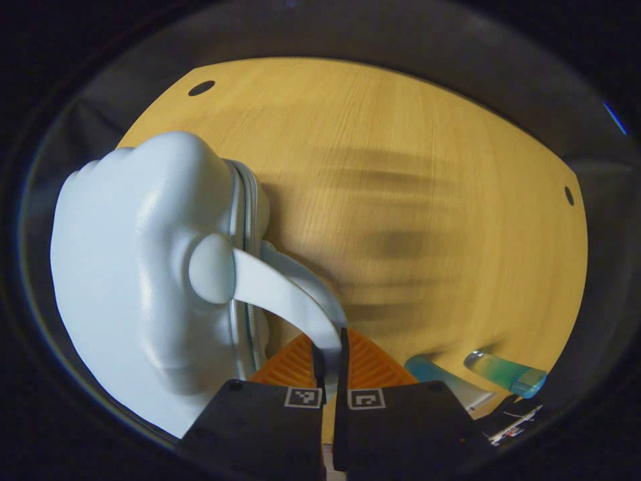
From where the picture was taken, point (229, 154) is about 23 centimeters away.
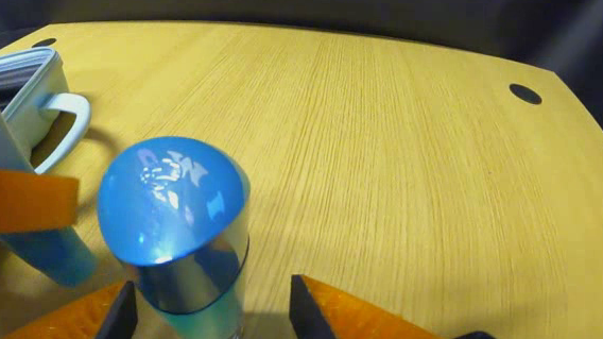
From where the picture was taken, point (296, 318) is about 14 centimeters away.
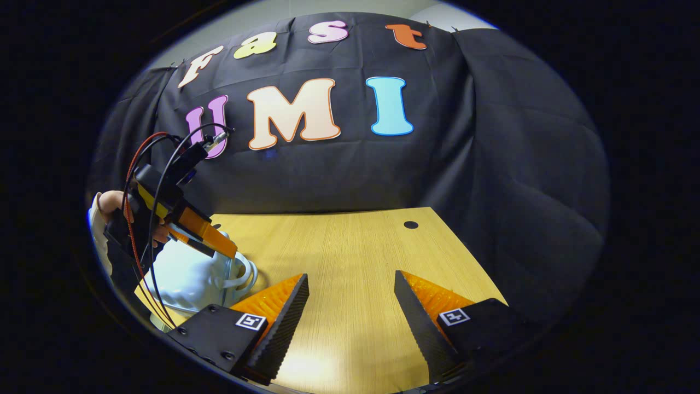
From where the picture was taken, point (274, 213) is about 76 centimeters away.
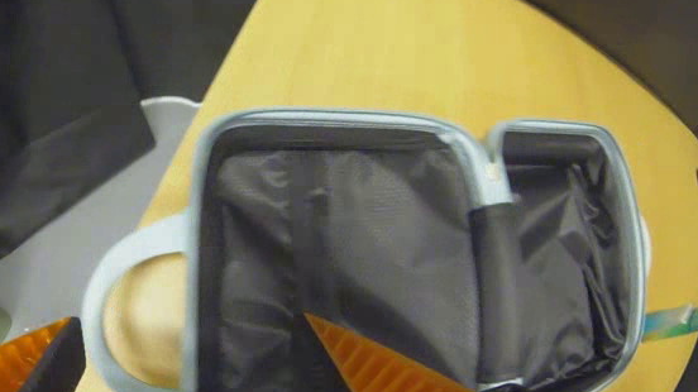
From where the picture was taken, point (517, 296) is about 26 centimeters away.
